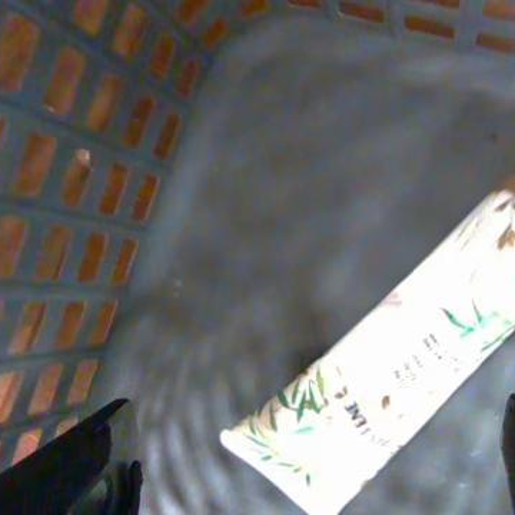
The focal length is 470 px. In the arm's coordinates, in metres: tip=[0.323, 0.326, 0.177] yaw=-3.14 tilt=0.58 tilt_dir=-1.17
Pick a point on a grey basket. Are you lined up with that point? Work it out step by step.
Grey basket: at (37, 129)
Spot straight below the gripper: (383, 353)
Error right in the picture ≈ -0.141 m
Error up in the picture ≈ 0.094 m
Picture right, in the arm's axes = (cos(yaw), sin(yaw)) = (cos(-3.14), sin(-3.14)) = (-1.000, -0.002)
Picture up, in the arm's axes = (-sin(yaw), cos(yaw)) = (0.002, -1.000)
Move = error right * picture right + error up * picture up = -0.141 * (-1.000, -0.002) + 0.094 * (0.002, -1.000) = (0.141, -0.094) m
Target = tip + move = (0.323, 0.326) + (0.141, -0.094) = (0.464, 0.232) m
Length of the move = sqrt(0.141^2 + (-0.094)^2) = 0.169 m
Lined up (within 0.02 m)? 0.169 >= 0.02, so no
